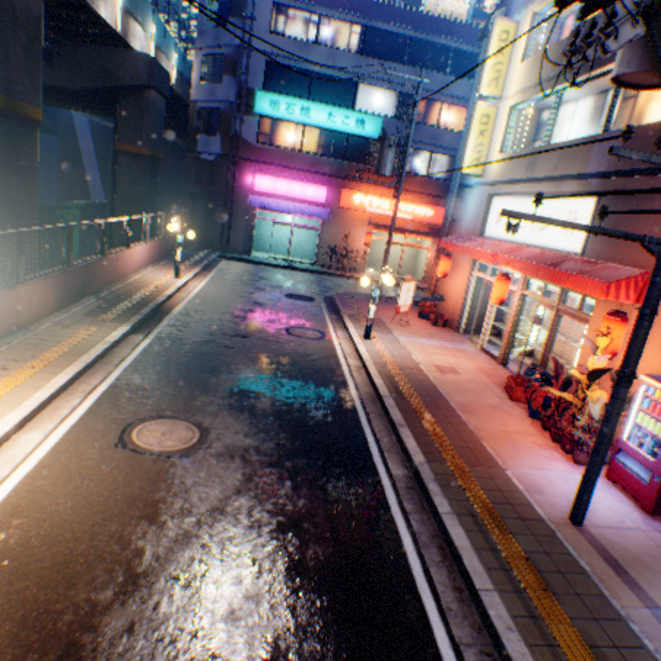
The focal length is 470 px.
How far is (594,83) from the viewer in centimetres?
1258

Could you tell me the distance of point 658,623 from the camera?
5173mm

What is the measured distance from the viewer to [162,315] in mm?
14601

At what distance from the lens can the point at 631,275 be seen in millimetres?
9010

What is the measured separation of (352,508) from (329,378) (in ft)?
16.9

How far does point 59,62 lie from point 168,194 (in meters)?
39.7

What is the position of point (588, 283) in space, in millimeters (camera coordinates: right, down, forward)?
(5348, -962, 9434)

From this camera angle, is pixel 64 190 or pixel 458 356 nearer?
pixel 458 356

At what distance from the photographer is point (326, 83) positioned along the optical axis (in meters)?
28.6

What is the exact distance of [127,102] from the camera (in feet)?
76.4

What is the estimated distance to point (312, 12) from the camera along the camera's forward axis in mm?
26966

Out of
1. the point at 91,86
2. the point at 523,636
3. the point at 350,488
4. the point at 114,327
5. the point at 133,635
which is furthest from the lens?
the point at 91,86

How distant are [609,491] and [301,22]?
96.3ft

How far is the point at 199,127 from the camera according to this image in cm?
3001

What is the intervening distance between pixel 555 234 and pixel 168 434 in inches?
442

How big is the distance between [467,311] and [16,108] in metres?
15.5

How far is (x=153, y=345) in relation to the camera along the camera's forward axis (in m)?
12.0

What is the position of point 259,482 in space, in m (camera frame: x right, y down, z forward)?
(-1.05, 2.27, 7.00)

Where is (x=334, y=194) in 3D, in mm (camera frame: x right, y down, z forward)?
(344, -8696, 30008)

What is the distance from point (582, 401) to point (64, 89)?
2555 centimetres

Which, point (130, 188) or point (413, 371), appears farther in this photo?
point (130, 188)

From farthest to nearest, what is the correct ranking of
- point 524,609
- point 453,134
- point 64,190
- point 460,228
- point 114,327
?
point 64,190 → point 453,134 → point 460,228 → point 114,327 → point 524,609

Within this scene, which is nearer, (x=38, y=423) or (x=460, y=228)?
(x=38, y=423)
